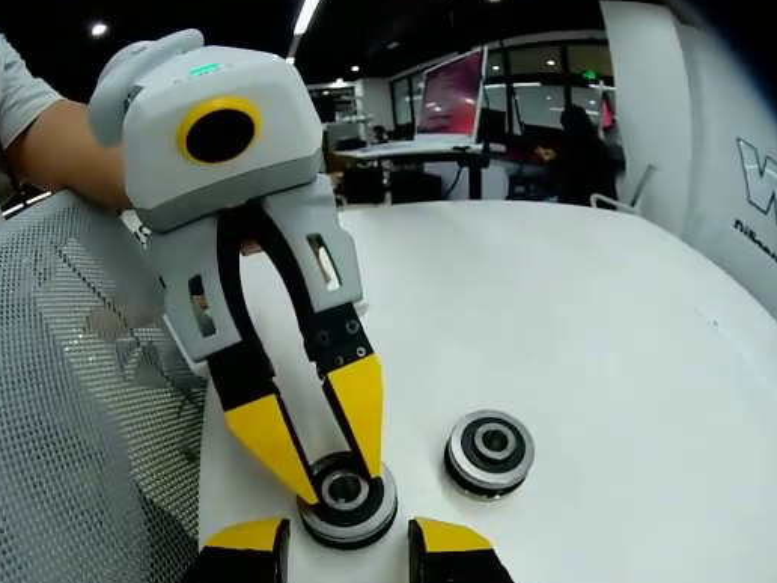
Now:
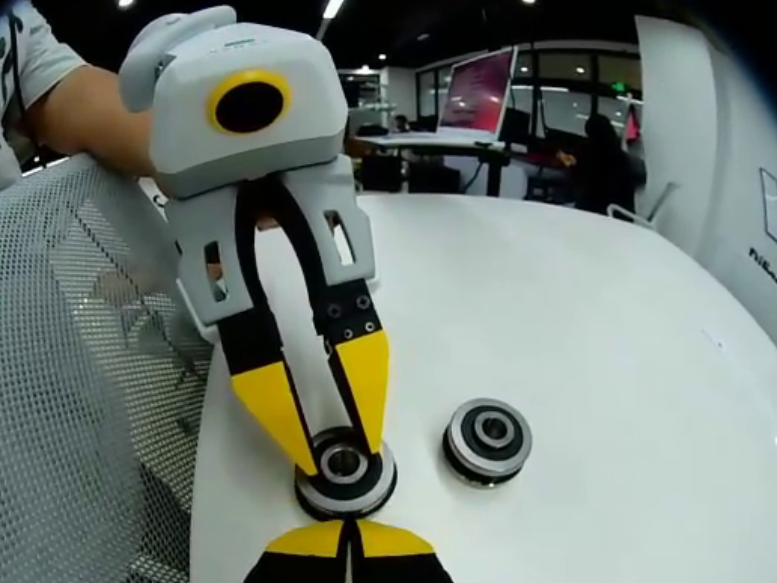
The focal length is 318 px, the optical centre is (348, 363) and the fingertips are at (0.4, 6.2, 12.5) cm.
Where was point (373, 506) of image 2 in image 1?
[378, 530]
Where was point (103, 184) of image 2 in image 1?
[85, 220]
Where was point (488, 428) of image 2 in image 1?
[489, 441]
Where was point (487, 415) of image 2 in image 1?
[487, 427]
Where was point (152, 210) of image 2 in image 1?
[136, 243]
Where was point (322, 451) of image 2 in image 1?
[323, 478]
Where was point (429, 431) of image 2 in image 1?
[430, 447]
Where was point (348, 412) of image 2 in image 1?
[345, 437]
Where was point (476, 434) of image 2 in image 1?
[477, 448]
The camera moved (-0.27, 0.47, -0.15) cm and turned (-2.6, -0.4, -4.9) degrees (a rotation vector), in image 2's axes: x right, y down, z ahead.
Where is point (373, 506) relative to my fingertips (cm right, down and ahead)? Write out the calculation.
Same point in image 1: (378, 530)
Lens distortion: too large to triangulate
Depth by eye ≈ 11.8 cm
Right of the camera ≈ 1.0 cm
Down from the camera ≈ 5.7 cm
From the fingertips = (right, down, depth) − fingertips = (1.0, 5.7, 11.8) − (0.4, 6.2, 12.5) = (0.6, -0.5, -0.7) cm
Between the fingers? yes
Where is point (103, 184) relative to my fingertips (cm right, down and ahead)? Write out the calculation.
Same point in image 1: (85, 220)
Lens distortion: too large to triangulate
Depth by eye ≈ 15.2 cm
Right of the camera ≈ -17.8 cm
Down from the camera ≈ -13.1 cm
From the fingertips = (right, down, depth) − fingertips = (-17.8, -13.1, 15.2) − (0.4, 6.2, 12.5) = (-18.2, -19.3, 2.7) cm
Between the fingers? no
